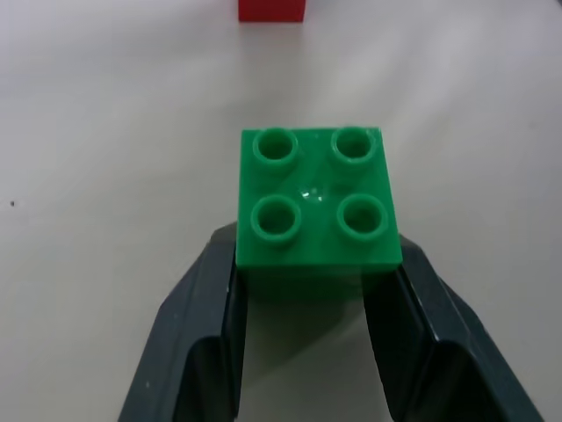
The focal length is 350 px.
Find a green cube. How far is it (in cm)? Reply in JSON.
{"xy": [317, 236], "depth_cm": 6.9}
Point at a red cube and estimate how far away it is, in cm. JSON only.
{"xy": [279, 13], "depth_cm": 16.1}
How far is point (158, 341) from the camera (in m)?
0.06
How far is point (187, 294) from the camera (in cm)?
6.5
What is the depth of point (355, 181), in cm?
7.5
